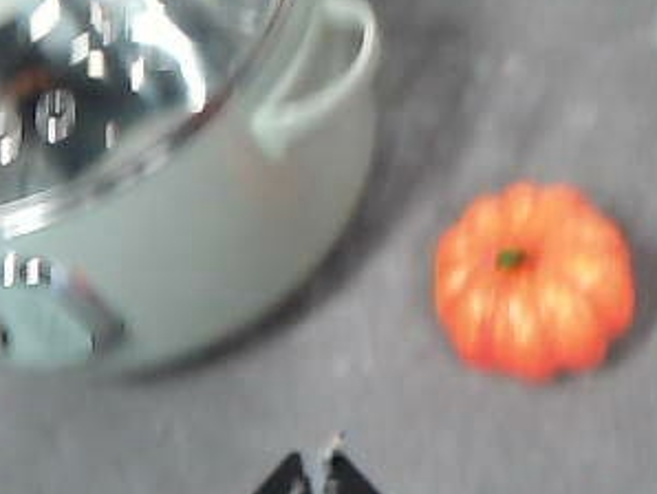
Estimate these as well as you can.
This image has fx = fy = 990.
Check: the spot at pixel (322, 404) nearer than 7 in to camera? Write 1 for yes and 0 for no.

0

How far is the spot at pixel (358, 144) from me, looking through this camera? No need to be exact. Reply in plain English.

The spot at pixel (358, 144) appears at a camera distance of 18 in.

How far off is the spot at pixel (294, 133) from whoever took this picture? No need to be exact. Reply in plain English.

The image puts the spot at pixel (294, 133) at a depth of 15 in.

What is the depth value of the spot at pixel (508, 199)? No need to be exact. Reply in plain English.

Measured from the camera, the spot at pixel (508, 199) is 16 in away.

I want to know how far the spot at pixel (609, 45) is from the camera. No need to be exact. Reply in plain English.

The spot at pixel (609, 45) appears at a camera distance of 20 in.

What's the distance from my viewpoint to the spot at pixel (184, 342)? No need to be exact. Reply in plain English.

The range from the camera to the spot at pixel (184, 342) is 17 in.

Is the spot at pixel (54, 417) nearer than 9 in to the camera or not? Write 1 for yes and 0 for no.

0

